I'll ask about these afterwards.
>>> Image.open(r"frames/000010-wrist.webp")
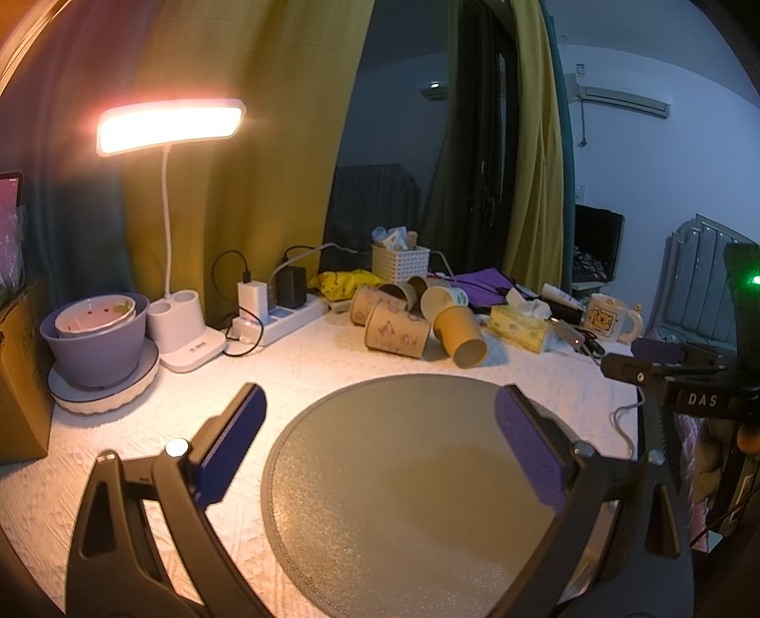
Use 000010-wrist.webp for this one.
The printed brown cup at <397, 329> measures 6 cm across.
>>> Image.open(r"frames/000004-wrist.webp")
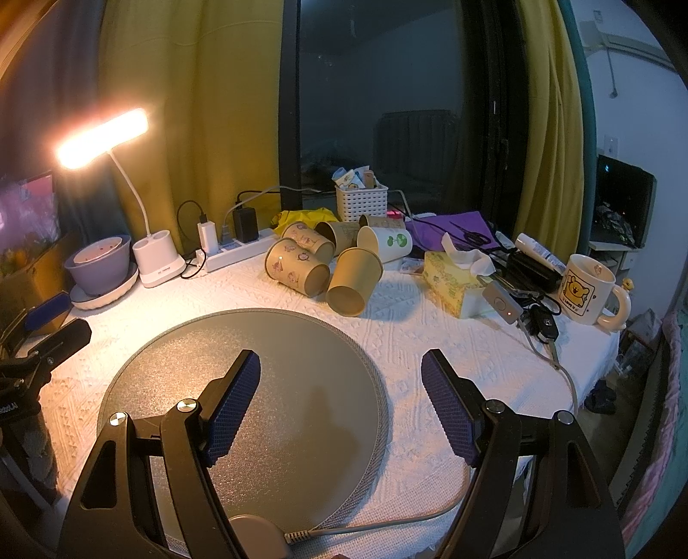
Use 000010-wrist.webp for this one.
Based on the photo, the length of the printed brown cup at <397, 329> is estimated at 9 cm.
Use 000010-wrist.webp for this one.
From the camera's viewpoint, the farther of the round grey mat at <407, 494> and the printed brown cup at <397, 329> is the printed brown cup.
